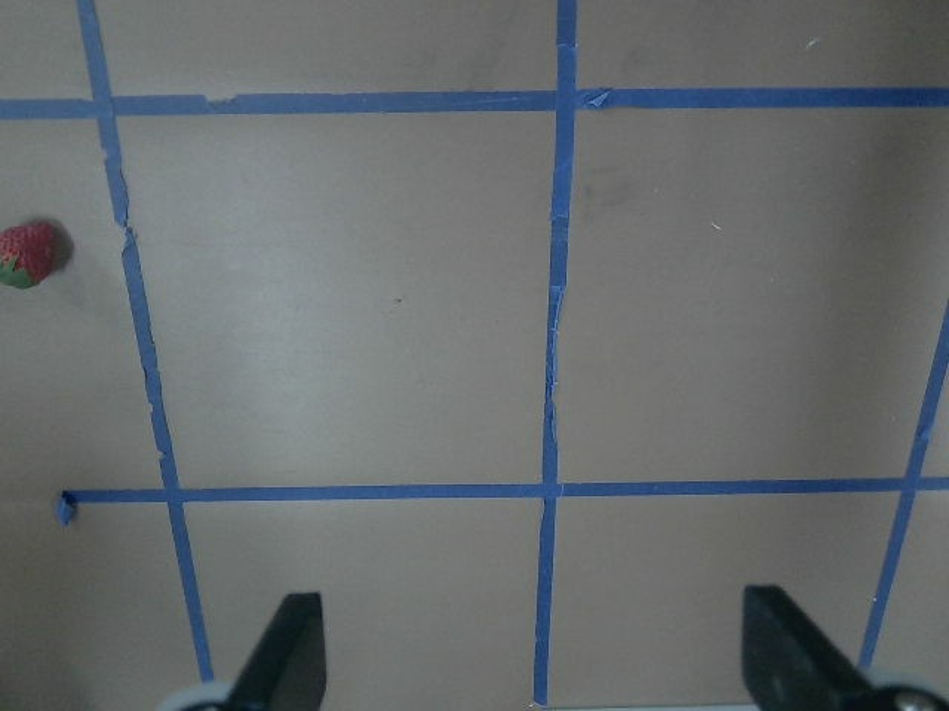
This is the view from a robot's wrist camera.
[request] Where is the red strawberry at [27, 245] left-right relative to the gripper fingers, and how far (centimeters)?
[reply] About 25.3 cm left.
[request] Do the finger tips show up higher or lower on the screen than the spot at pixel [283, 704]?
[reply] In the frame, the finger tips appear higher than the spot at pixel [283, 704].
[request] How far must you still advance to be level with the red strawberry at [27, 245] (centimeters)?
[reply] The red strawberry at [27, 245] is 21.3 cm ahead.
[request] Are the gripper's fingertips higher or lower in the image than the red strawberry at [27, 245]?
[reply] In the image, the gripper's fingertips appear lower than the red strawberry at [27, 245].
